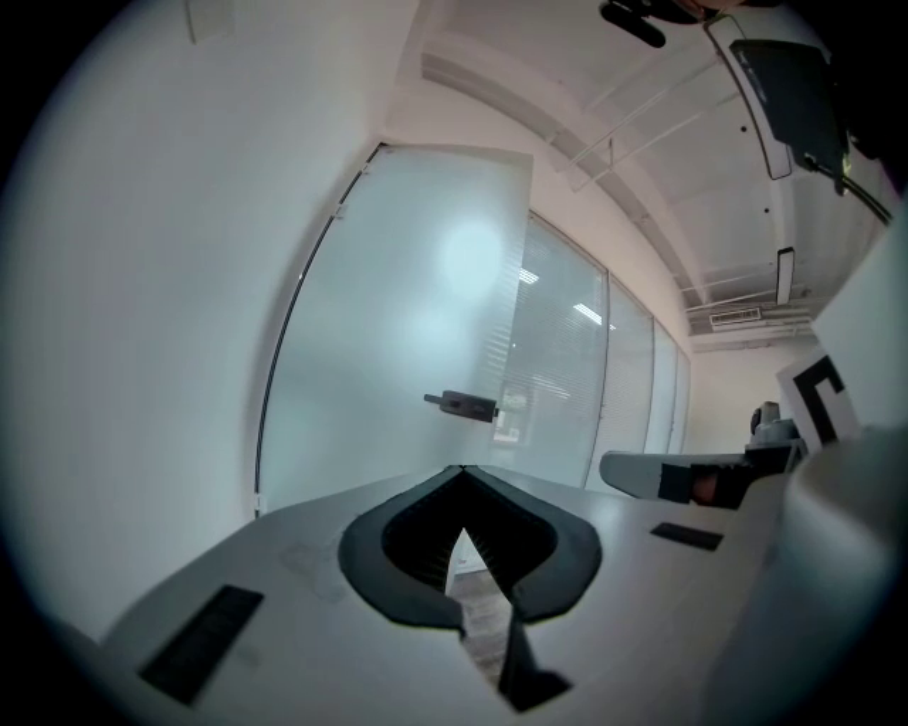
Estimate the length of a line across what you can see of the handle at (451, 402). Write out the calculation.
Real size ≈ 24.1 cm
Edges: (424, 396), (499, 413)
Apparent size = √((499 - 424)² + (413 - 396)²) = 77 px
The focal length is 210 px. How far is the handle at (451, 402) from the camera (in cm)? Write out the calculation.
Depth = focal length × real size / apparent size = 210 × 24.1 / 77 = 65.7 cm
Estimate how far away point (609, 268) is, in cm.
158.6
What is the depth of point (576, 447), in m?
1.334
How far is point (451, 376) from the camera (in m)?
0.693
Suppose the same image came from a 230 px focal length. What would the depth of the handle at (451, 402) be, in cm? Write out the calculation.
Depth = focal length × real size / apparent size = 230 × 24.1 / 77 = 72.0 cm
